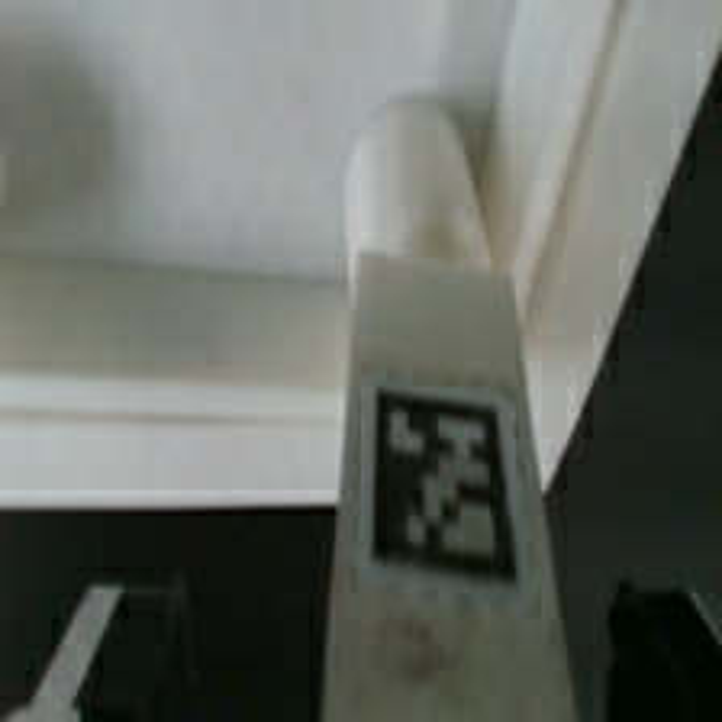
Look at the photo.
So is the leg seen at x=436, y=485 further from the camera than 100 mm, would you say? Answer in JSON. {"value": false}
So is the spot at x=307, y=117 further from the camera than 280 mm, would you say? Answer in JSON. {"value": false}
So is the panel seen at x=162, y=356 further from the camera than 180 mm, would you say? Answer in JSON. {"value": false}
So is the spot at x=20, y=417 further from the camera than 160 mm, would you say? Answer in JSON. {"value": false}
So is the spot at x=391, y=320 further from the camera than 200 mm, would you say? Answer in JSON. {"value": false}
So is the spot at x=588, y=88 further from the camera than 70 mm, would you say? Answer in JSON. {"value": true}
